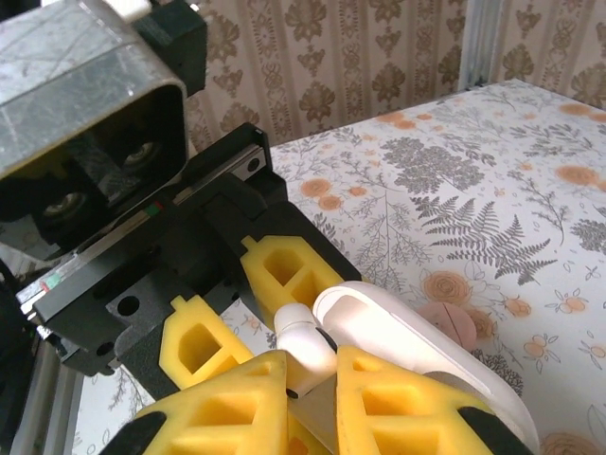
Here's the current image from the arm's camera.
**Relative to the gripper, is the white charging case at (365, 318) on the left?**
No

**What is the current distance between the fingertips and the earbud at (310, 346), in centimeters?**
0.8 cm

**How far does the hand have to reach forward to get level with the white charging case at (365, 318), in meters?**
0.006 m

